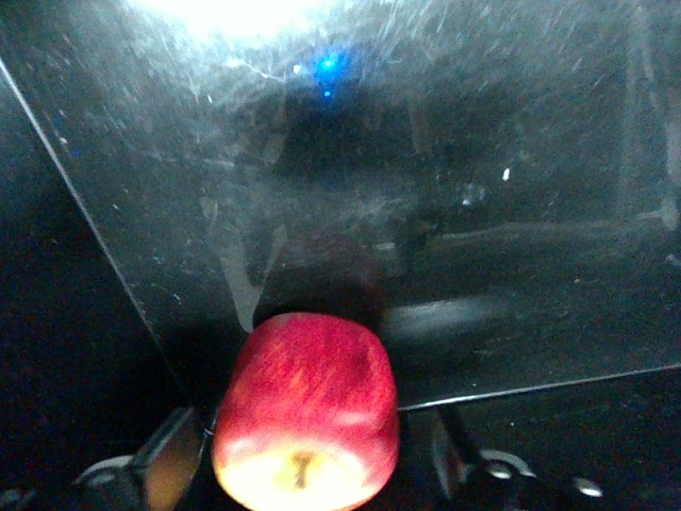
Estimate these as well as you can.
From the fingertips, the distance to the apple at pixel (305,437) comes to 3.0 centimeters.
